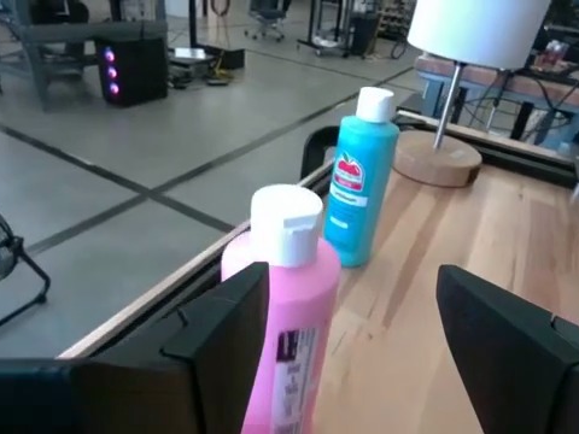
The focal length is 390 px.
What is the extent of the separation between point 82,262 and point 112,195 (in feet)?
1.80

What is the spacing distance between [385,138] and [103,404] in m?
0.30

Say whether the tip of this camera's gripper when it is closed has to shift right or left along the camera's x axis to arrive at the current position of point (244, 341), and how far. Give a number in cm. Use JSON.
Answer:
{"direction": "left", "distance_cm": 2.9}

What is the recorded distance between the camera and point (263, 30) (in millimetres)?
5714

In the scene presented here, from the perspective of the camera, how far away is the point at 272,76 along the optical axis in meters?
4.41

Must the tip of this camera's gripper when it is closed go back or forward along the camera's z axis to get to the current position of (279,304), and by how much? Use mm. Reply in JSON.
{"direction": "forward", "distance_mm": 40}

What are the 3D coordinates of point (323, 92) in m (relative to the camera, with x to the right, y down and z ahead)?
(0.371, -1.317, 4.115)

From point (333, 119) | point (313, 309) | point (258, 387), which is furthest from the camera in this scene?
point (333, 119)

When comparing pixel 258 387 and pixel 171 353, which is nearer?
pixel 171 353

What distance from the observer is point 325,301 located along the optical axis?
6.14 inches

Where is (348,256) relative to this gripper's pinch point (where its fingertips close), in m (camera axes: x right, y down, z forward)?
(0.036, 0.017, 0.257)

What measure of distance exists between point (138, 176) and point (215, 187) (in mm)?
443

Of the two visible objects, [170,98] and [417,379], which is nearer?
[417,379]

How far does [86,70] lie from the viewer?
3.65 metres

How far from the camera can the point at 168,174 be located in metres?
2.35

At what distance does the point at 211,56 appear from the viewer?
4.18 metres

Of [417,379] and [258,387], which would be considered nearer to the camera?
[258,387]

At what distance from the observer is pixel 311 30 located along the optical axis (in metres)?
5.53

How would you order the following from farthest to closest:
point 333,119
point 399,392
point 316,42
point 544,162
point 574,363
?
point 316,42 → point 333,119 → point 544,162 → point 399,392 → point 574,363

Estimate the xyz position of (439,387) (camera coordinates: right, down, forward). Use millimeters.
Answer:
(107, 121, 267)

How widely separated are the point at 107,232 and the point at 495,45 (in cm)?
174.8

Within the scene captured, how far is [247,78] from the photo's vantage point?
428.4cm

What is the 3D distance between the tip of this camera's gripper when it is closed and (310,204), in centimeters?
4.9

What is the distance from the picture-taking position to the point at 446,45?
1.496 ft

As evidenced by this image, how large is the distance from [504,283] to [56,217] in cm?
199.4

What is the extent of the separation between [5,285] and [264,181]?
1316 mm

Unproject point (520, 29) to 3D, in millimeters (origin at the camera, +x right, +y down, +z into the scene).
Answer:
(273, -222, 437)
